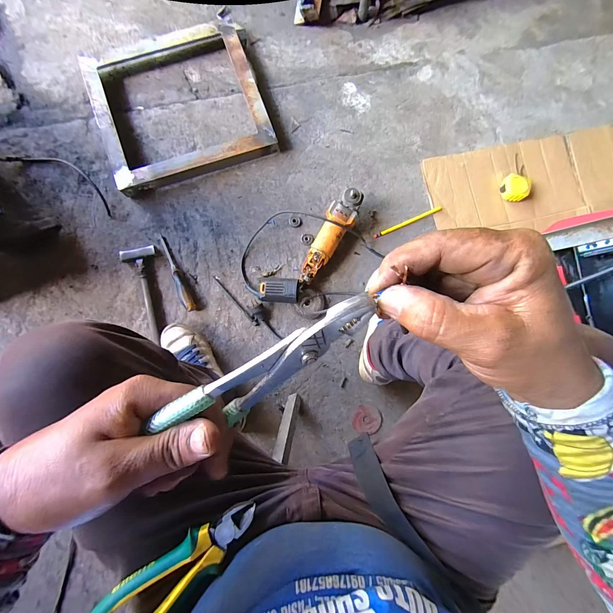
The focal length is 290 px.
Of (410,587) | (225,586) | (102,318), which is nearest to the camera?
(410,587)

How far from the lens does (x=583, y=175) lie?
2.656ft

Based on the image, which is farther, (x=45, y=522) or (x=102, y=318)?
(x=102, y=318)

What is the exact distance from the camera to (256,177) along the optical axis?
0.745m

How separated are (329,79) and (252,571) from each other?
101.3cm

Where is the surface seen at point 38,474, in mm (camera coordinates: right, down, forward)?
(-132, 82, 143)

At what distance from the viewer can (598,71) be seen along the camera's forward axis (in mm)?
850

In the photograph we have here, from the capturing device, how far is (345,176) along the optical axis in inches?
30.02

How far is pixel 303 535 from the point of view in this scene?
0.278 metres

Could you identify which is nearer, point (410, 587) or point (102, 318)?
point (410, 587)

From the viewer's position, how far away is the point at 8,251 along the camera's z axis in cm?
68.9

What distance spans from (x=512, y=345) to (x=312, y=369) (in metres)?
0.602

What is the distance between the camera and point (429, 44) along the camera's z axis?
821 mm

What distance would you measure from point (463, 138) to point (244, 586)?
1.020 m

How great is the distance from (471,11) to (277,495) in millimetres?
1303

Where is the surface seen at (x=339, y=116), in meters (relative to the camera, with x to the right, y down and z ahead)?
(0.090, -0.516, 0.778)

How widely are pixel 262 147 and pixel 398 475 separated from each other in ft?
2.429

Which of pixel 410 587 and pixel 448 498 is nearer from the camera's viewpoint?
pixel 410 587

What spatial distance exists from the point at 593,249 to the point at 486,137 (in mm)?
421

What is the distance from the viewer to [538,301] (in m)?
0.138

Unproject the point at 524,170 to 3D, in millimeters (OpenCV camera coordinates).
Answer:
(609, -382, 801)

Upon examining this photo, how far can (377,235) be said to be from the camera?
0.752 metres

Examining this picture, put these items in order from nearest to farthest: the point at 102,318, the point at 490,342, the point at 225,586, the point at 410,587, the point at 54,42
the point at 490,342 < the point at 410,587 < the point at 225,586 < the point at 102,318 < the point at 54,42
